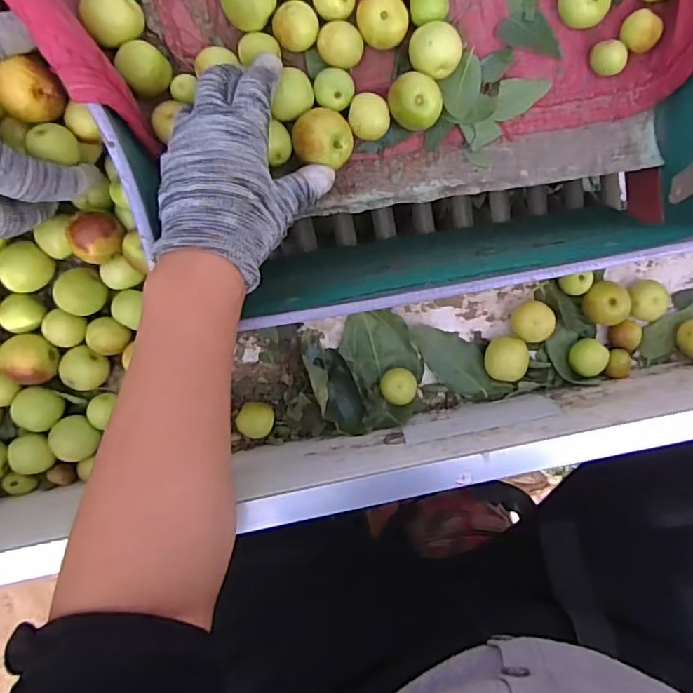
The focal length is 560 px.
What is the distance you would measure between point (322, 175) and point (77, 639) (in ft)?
0.985

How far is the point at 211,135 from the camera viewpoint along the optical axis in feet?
1.068

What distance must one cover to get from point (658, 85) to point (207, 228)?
34.9 cm

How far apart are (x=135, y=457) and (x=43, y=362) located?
0.553 ft

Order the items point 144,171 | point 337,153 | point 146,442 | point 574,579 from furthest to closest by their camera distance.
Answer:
1. point 574,579
2. point 337,153
3. point 144,171
4. point 146,442

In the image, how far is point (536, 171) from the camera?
1.389 ft

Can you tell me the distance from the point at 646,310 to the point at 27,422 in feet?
1.570

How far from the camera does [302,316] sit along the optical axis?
36.2 cm

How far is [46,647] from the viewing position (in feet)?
0.986

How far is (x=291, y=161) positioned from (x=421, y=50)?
0.389 ft

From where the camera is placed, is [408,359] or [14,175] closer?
[14,175]

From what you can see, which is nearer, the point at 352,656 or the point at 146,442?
the point at 146,442

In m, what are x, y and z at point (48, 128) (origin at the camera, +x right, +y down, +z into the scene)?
(-0.177, -0.132, 0.353)

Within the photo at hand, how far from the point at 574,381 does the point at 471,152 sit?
0.675 ft

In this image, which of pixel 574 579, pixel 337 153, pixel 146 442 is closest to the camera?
pixel 146 442

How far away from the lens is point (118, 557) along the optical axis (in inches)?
11.74

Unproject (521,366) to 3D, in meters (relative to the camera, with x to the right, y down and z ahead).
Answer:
(0.140, 0.015, 0.430)

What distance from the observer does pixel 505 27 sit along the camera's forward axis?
392 millimetres

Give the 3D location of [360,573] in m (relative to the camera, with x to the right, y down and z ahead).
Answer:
(0.016, 0.213, 0.539)

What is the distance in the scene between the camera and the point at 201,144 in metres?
0.326

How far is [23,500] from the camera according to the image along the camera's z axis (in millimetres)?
466

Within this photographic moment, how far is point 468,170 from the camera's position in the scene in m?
0.425
